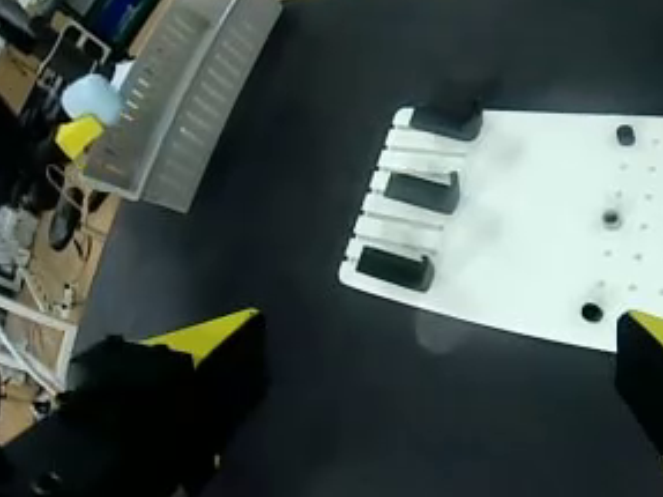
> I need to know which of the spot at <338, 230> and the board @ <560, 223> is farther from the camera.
spot at <338, 230>
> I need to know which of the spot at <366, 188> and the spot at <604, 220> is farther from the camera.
spot at <366, 188>
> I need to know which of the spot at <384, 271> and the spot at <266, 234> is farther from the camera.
spot at <266, 234>
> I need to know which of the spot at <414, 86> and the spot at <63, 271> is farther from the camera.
spot at <63, 271>
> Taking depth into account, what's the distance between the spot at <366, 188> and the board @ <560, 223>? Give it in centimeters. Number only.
17.2
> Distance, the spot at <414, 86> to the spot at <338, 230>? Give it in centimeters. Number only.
14.4
